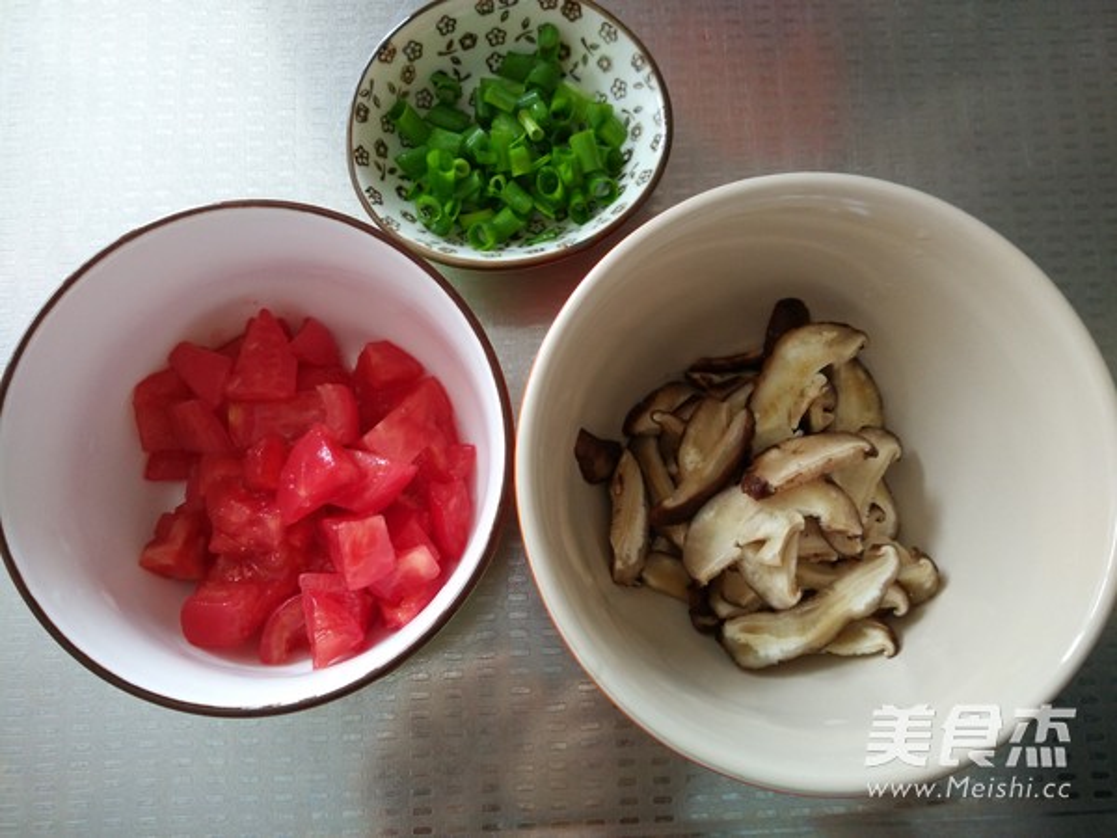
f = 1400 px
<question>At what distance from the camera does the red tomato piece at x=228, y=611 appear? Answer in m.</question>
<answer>0.313 m</answer>
